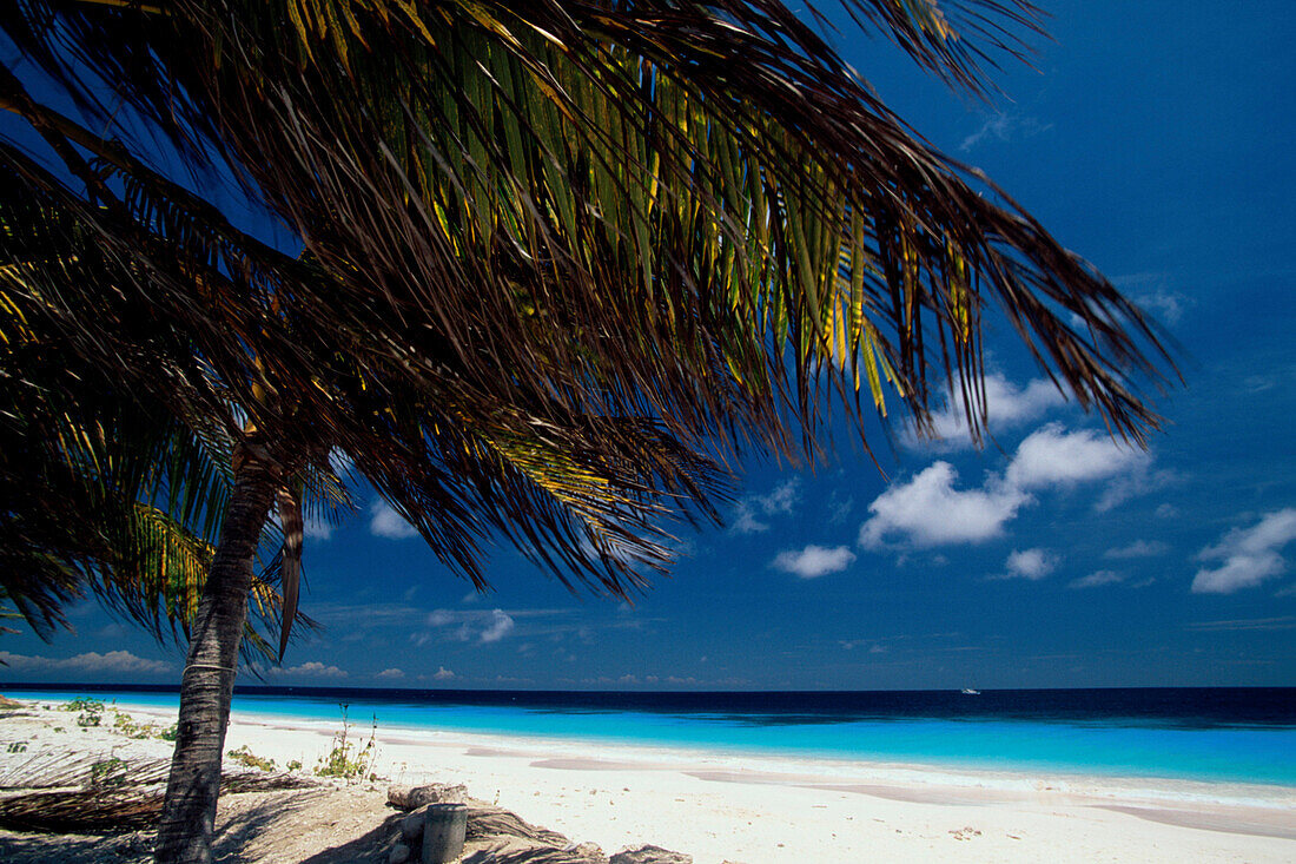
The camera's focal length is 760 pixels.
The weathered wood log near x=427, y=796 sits 4.52 m from the camera.
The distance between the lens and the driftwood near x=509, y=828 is 4.42 m.
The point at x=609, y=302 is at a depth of 1.59 m.
